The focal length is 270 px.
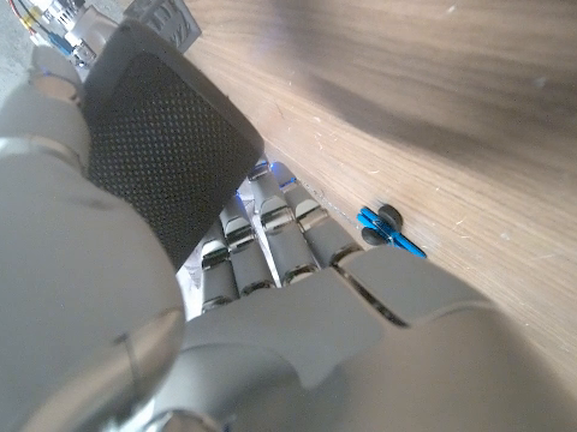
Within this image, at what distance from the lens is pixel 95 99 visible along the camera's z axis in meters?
0.084

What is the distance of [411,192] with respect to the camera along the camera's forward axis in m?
0.207

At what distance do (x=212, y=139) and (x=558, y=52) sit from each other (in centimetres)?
10.4

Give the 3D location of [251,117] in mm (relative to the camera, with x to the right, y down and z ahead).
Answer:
(-62, -148, 438)

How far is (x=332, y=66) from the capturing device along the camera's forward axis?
169 millimetres

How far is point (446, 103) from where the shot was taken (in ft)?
0.413

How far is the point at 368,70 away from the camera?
14.7 cm

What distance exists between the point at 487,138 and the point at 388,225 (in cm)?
15.1

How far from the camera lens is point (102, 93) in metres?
0.084

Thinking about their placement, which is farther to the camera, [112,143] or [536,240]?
[536,240]

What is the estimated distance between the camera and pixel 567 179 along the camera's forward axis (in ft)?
0.366

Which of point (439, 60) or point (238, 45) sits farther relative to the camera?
point (238, 45)

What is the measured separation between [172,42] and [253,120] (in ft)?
0.567

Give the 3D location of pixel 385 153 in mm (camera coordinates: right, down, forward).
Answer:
(64, -39, 196)

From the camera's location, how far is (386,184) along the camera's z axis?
0.231 metres

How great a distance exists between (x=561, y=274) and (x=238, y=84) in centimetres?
34.8

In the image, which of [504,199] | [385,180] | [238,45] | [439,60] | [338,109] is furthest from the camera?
[238,45]

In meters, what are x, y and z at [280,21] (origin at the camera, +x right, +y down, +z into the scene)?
(-0.006, -0.114, 0.175)

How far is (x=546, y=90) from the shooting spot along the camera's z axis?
0.311 ft

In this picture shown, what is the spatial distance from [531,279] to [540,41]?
135 millimetres

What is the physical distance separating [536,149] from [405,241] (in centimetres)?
17.8

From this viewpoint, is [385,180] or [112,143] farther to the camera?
[385,180]

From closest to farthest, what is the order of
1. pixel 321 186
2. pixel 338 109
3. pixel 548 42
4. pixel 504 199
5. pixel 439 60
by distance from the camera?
pixel 548 42
pixel 439 60
pixel 504 199
pixel 338 109
pixel 321 186
